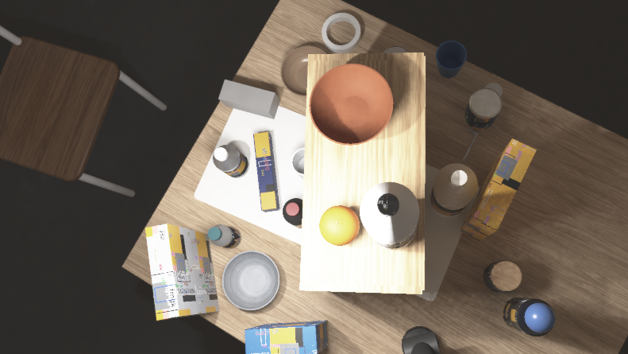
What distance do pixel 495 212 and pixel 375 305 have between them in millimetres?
428

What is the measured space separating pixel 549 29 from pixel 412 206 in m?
1.841

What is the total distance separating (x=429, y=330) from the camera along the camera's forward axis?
142.7 centimetres

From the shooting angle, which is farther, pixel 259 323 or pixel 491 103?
pixel 259 323

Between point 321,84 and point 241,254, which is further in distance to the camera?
point 241,254

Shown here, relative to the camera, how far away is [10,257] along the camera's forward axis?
8.511ft

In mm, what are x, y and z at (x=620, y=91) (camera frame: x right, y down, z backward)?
(1173, -328, -2356)

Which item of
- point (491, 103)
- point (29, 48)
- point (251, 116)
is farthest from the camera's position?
point (29, 48)

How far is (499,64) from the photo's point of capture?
244.0 centimetres

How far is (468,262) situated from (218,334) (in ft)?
4.152

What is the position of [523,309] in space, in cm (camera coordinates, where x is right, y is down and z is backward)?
(41.9, 26.5, -122.9)

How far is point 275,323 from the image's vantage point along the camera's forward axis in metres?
1.511

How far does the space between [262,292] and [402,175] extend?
0.551 m

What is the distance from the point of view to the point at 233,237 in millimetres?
1494

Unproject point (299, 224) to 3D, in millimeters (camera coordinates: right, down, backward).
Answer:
(-33, 112, -1456)

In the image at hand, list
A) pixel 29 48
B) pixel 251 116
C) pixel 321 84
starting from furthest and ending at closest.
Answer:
pixel 29 48
pixel 251 116
pixel 321 84

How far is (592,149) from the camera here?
4.846 feet

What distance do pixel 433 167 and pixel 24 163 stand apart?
1.431 metres

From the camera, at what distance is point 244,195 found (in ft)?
5.176

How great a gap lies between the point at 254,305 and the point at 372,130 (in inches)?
22.88

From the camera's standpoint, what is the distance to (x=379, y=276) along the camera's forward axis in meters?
1.131

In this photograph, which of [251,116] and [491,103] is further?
[251,116]

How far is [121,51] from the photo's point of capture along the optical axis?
268.5cm
